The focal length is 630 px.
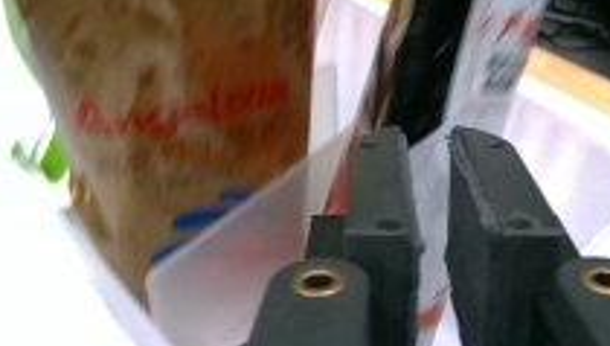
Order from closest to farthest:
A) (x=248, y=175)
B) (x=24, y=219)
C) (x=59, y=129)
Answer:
(x=59, y=129) < (x=248, y=175) < (x=24, y=219)

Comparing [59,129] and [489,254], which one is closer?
[489,254]

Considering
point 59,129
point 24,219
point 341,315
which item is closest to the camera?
point 341,315

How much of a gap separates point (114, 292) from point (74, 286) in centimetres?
5.4

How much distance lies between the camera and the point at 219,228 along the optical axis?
0.204 metres

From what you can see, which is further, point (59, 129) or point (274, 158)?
point (274, 158)

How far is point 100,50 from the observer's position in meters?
0.169

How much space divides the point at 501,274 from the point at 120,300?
17.3cm

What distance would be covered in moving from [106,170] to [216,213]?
0.138ft

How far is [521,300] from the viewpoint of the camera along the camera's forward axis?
0.076 m

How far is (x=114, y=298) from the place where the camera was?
234mm

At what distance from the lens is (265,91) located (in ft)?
0.656

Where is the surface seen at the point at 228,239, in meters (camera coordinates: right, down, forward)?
(-0.024, 0.021, 0.209)

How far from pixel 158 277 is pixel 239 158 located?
4.6 centimetres

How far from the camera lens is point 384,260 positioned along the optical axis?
0.252 feet

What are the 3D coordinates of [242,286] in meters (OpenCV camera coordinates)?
(-0.021, 0.039, 0.223)

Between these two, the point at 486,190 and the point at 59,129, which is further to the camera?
the point at 59,129

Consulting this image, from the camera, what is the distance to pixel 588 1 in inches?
67.72

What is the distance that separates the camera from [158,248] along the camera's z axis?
0.720 ft

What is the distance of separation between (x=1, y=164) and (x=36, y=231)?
5.2 cm

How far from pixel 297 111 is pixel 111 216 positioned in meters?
0.068

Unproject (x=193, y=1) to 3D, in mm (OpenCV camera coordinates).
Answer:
(-28, -44, 164)

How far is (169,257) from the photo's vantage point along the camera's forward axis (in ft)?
0.670
